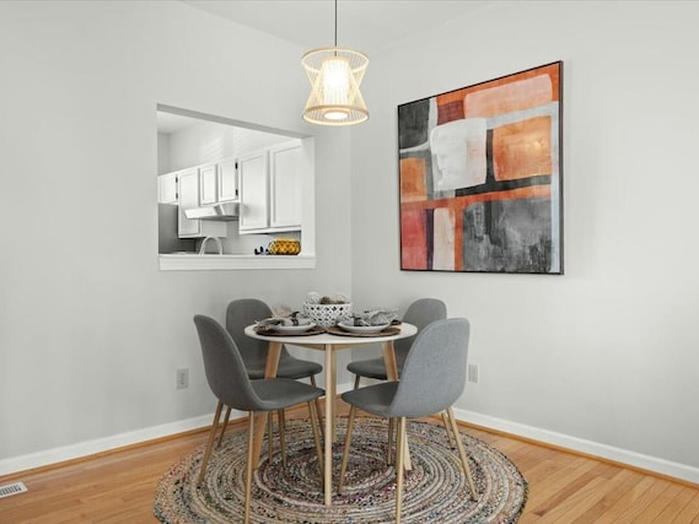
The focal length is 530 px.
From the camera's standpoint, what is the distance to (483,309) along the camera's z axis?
3.37 metres

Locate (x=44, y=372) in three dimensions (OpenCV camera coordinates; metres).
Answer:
(-1.55, 0.56, 2.73)

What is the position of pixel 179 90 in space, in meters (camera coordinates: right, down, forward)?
(-1.03, -1.04, 3.24)

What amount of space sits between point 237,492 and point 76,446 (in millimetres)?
1054

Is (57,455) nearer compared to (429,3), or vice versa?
(57,455)

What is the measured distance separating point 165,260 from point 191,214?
255cm

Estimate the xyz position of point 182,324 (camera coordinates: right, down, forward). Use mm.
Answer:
(-1022, 383, 3269)

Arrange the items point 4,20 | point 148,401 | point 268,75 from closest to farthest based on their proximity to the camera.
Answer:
point 4,20 → point 148,401 → point 268,75

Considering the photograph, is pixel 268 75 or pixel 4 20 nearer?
pixel 4 20

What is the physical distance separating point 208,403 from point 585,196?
101 inches

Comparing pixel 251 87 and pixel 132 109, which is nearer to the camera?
pixel 132 109

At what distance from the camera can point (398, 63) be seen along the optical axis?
3841 millimetres

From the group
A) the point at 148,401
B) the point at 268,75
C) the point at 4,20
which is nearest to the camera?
the point at 4,20

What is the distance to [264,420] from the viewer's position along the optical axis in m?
2.66

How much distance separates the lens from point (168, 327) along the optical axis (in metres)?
3.21

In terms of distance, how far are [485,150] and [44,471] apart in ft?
9.74

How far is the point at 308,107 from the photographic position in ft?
7.97

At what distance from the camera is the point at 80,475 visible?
8.57 feet

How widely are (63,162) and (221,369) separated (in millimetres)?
1490

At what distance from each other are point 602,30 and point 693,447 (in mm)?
2119

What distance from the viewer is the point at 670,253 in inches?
101

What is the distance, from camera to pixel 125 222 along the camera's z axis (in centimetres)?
301

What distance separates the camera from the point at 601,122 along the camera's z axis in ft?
9.15
